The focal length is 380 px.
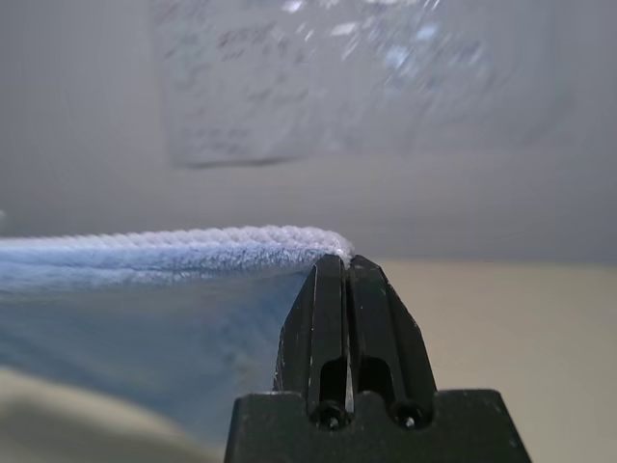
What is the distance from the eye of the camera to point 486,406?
6.6 cm

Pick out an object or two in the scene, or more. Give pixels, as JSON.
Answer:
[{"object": "towel", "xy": [163, 289]}]

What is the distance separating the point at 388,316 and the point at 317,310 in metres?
0.017

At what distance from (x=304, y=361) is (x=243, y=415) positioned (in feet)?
0.063

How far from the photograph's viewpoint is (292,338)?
0.087 meters

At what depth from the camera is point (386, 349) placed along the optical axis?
80mm

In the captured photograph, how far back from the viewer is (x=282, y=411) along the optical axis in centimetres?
6.3

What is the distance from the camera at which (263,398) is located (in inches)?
2.57

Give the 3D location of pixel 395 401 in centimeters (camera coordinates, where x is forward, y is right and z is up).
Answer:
(6.8, 1.7, -3.0)

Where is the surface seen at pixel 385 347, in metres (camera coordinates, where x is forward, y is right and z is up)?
(0.081, 0.017, -0.024)

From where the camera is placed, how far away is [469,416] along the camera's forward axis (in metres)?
0.063

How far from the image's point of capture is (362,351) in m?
0.079

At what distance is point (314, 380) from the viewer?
7.3cm
